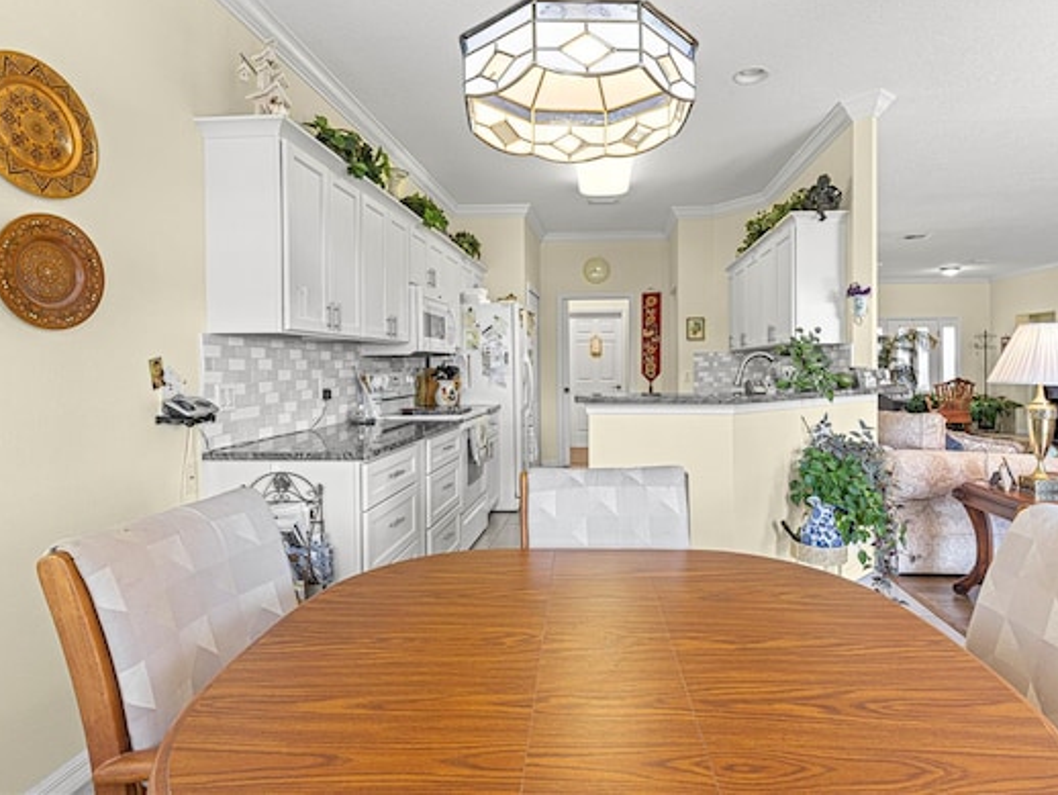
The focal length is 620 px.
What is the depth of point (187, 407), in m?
2.14
